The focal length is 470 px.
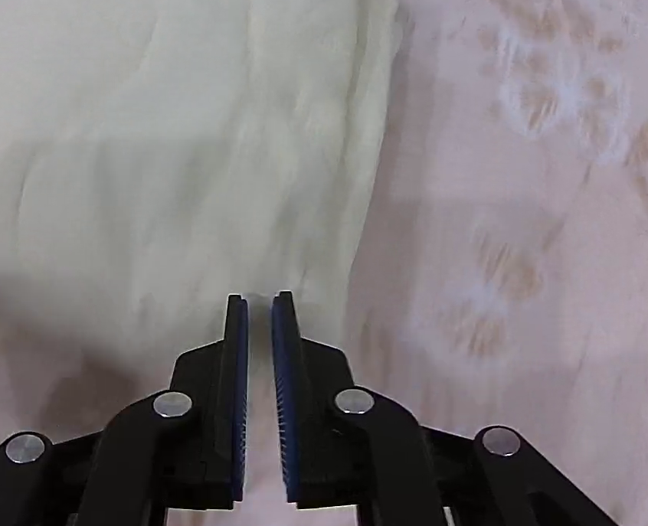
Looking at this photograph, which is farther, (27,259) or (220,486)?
(27,259)

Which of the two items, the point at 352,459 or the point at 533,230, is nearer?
the point at 352,459

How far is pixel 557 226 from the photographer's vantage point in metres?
0.244

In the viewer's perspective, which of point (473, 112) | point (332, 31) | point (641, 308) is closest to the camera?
point (332, 31)

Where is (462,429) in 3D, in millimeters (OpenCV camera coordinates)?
(66, 79, 208)

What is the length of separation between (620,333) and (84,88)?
0.280 meters

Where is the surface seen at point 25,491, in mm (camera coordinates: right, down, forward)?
(-41, 36, 54)

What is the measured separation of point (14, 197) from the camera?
13.3 cm

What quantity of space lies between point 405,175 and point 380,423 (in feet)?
0.631

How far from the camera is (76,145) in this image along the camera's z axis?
0.137 metres

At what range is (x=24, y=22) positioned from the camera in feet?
0.484

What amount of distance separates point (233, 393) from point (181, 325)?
0.196 feet

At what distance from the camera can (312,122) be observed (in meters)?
0.158

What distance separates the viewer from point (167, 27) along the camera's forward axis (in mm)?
150

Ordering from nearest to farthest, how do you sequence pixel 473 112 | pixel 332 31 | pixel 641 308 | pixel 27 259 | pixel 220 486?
pixel 220 486, pixel 27 259, pixel 332 31, pixel 641 308, pixel 473 112

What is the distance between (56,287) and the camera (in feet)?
0.439

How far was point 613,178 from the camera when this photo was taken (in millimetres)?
257

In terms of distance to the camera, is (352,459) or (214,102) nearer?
(352,459)

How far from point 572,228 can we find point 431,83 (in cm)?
12.3

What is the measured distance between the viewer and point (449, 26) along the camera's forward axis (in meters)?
0.293

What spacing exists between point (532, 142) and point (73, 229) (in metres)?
0.251

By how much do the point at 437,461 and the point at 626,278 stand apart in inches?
8.79

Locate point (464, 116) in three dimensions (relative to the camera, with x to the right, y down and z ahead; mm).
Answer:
(86, -84, 267)
